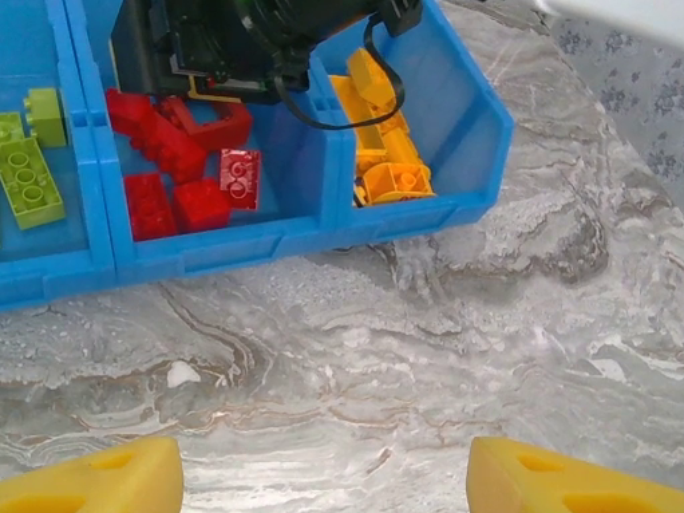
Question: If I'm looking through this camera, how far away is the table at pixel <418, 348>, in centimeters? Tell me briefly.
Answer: The distance from the camera to the table at pixel <418, 348> is 41.7 centimeters.

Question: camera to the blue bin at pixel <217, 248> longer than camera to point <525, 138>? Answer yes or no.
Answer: no

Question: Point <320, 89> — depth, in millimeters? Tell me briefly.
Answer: Point <320, 89> is at a depth of 368 millimeters.

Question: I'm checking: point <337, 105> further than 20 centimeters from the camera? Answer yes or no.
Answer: yes

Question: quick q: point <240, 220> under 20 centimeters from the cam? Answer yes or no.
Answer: no

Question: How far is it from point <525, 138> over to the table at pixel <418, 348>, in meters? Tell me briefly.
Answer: Measured in 3D, the distance from point <525, 138> to the table at pixel <418, 348> is 0.311 meters.

